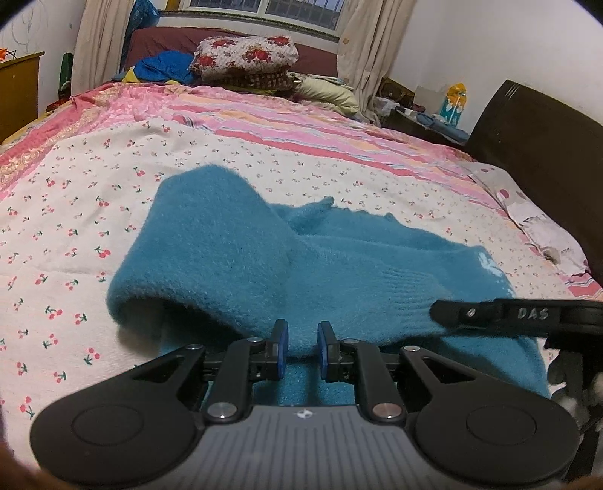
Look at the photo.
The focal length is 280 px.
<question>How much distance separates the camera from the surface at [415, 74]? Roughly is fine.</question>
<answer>about 176 cm</answer>
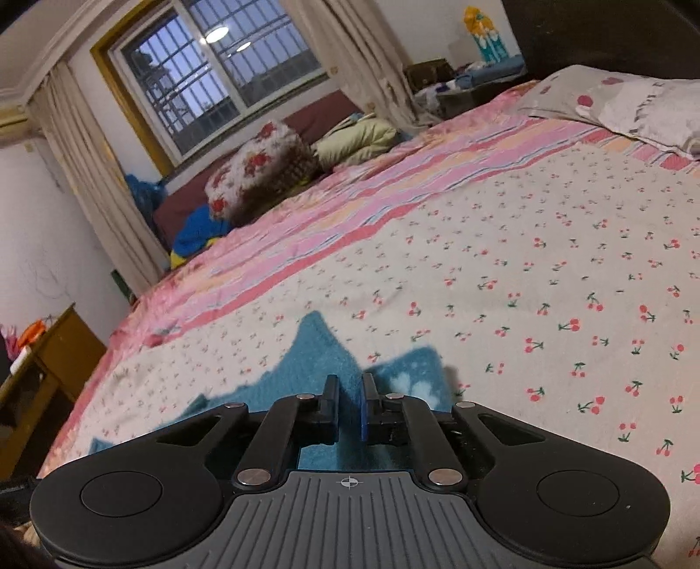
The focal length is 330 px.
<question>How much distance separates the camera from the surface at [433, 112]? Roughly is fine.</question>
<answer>about 154 cm</answer>
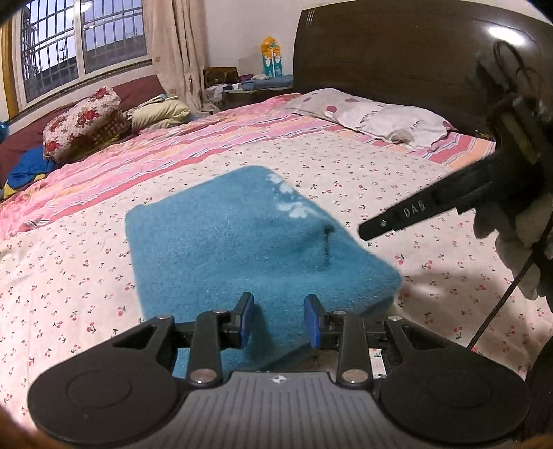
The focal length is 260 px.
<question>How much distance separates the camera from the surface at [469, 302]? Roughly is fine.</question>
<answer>about 22 cm</answer>
